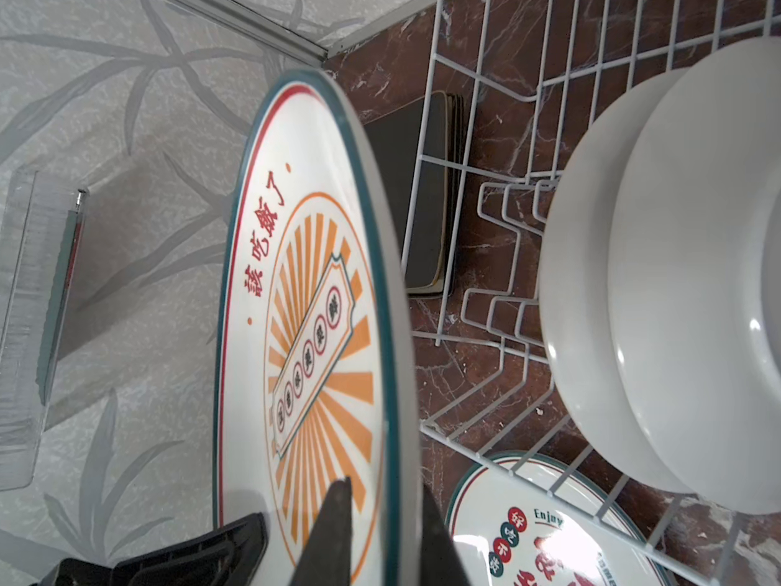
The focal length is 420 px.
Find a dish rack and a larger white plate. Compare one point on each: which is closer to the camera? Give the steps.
Dish rack: pixel (506, 187), depth ≈ 41.0 cm
Larger white plate: pixel (726, 278), depth ≈ 14.7 cm
Depths: 14.7 < 41.0
Closer: larger white plate
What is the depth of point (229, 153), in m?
0.726
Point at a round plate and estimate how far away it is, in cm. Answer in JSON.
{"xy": [315, 402], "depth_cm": 14.3}
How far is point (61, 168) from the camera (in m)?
0.588
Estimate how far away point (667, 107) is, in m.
0.168
